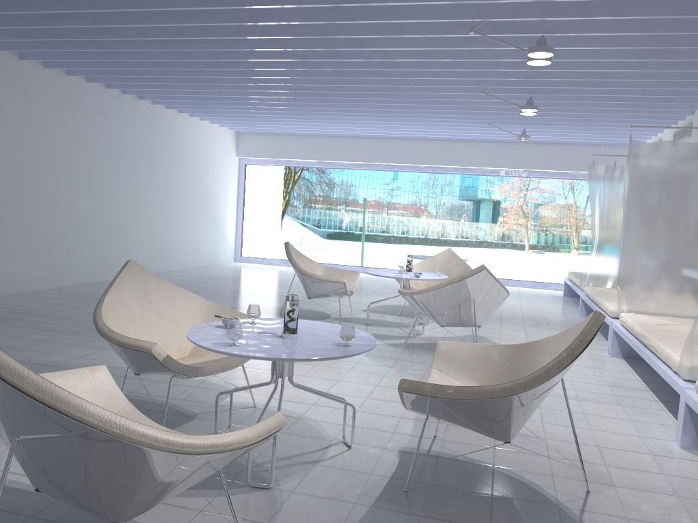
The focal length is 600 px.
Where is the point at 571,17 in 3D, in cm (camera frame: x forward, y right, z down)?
(396, 146, -160)

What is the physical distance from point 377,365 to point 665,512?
2.28m

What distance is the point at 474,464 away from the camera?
2.71 meters

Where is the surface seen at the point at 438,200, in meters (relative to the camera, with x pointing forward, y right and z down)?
(12.28, 1.82, -1.24)

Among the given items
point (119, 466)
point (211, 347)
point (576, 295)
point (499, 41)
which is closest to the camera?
point (119, 466)

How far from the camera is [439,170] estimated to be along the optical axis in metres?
10.6

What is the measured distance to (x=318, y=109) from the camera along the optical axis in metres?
8.41

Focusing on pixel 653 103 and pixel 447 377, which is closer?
pixel 447 377

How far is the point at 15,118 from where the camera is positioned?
6.29 meters

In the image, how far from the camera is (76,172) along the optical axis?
23.8 feet

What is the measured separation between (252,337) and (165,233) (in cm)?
715

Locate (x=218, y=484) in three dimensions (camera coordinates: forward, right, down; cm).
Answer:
(236, -51, 87)

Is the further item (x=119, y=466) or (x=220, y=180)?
(x=220, y=180)

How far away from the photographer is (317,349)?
2.44 m

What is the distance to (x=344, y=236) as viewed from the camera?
12.8m

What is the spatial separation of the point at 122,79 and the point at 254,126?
3.50 meters

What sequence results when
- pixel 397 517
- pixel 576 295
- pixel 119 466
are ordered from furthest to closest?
1. pixel 576 295
2. pixel 397 517
3. pixel 119 466

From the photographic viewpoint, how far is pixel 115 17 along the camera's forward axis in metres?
4.80

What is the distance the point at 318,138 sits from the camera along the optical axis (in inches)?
433

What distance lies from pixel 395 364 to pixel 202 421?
1.77 m

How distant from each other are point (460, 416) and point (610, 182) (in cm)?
582

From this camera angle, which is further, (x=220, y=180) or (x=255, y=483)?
(x=220, y=180)

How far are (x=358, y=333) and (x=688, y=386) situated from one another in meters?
1.79
